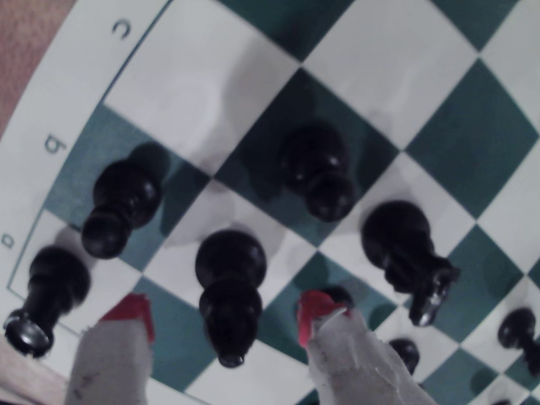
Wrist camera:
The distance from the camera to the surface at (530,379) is 16.8 cm.
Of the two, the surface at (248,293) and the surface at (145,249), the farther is the surface at (145,249).
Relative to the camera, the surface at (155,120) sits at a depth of 11.4 cm.
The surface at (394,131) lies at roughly 12.0 cm from the camera.
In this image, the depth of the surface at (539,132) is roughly 12.2 cm.
